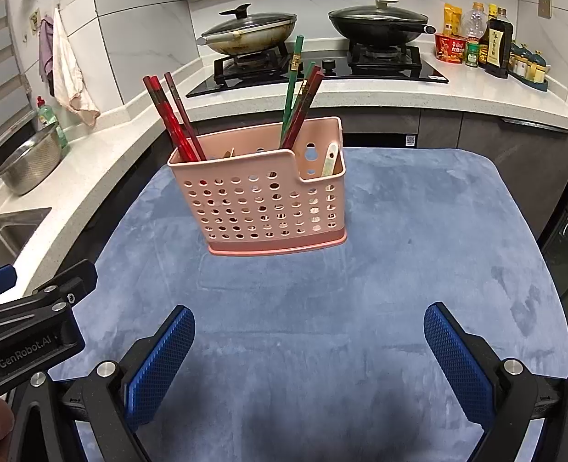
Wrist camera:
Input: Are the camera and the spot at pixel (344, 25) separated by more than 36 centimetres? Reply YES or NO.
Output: YES
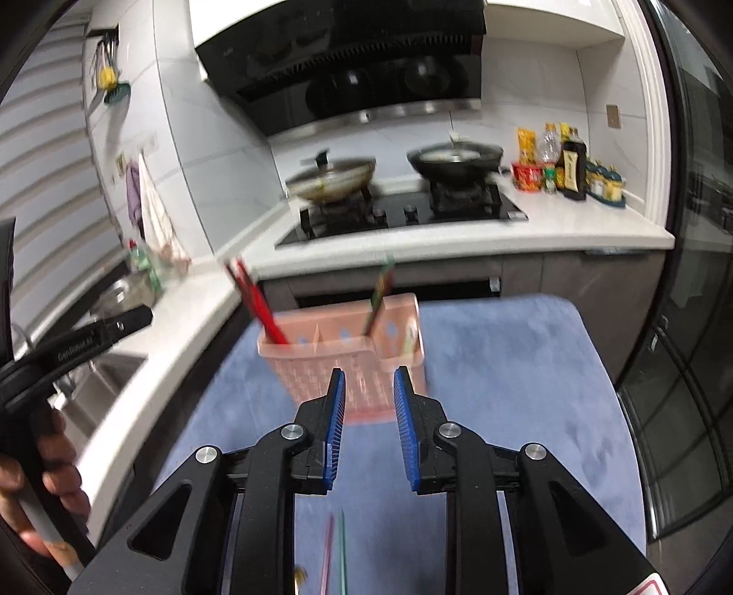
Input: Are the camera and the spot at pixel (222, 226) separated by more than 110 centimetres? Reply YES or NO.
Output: NO
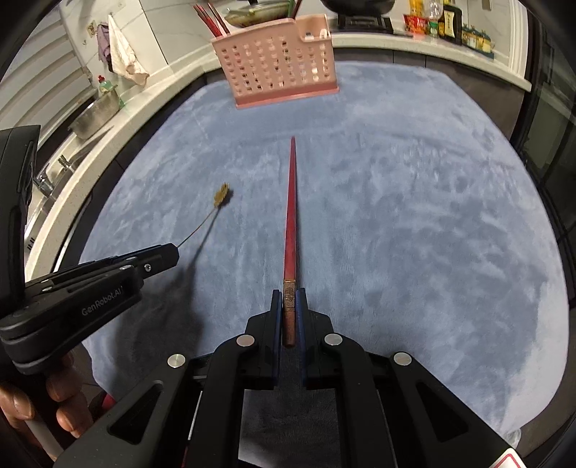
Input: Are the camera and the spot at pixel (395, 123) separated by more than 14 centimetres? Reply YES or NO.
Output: YES
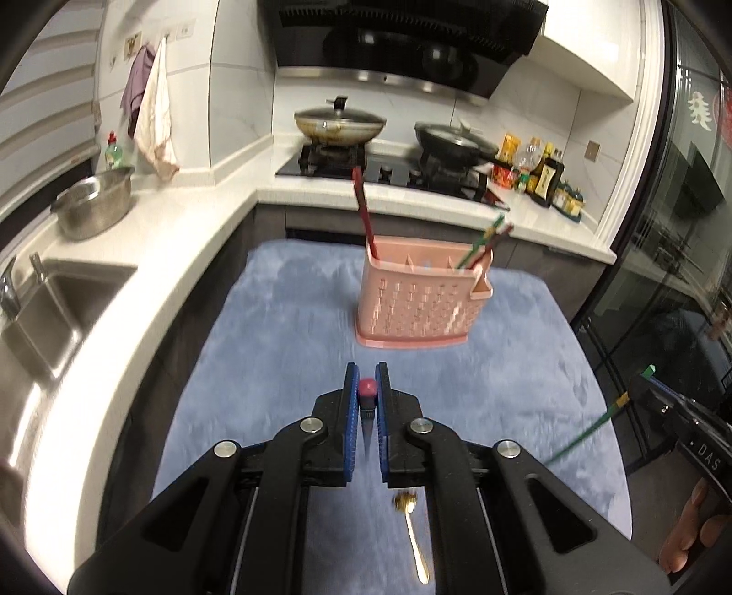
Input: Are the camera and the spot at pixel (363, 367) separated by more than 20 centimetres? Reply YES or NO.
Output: YES
